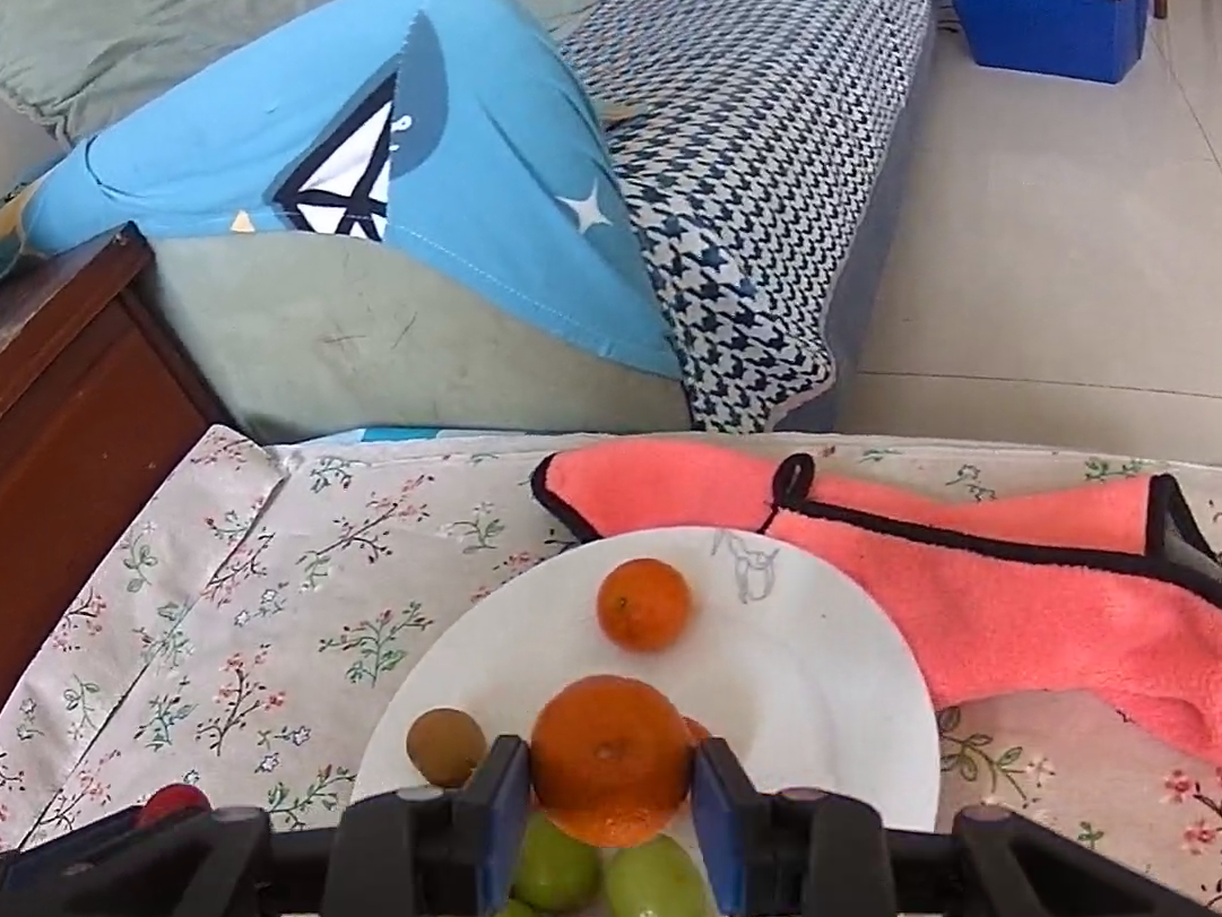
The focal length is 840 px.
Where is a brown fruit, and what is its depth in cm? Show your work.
Position in the image: (445, 746)
Edges: (418, 772), (473, 718)
Apparent size = √((473 - 418)² + (772 - 718)²) = 77 px
Real size ≈ 2.7 cm
Distance from the camera = focal length · real size / apparent size = 840 · 2.7 / 77 = 29.5 cm
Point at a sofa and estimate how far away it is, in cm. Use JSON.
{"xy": [731, 83], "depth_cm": 59.5}
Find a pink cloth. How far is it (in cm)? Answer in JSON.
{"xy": [1071, 614], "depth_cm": 21.3}
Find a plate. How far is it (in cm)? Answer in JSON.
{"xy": [845, 659], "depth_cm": 25.9}
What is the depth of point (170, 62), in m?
0.600
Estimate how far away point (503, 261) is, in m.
0.360
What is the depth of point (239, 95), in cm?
33.6
